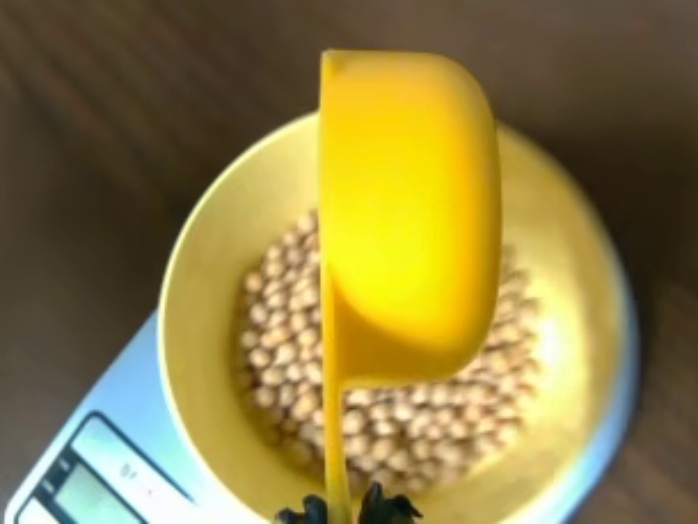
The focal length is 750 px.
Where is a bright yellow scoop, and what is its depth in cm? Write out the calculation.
Position in the image: (408, 129)
Edge pixels: (323, 299), (493, 299)
Size in pixels = 493 - 323 = 170 px
True size ≈ 2.9 cm
Distance from the camera = focal length × true size / size in pixels = 750 × 2.9 / 170 = 12.8 cm
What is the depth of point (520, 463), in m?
0.200
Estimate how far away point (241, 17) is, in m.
0.309
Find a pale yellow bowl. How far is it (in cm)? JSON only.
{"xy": [259, 195], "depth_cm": 21.6}
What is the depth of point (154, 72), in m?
0.312
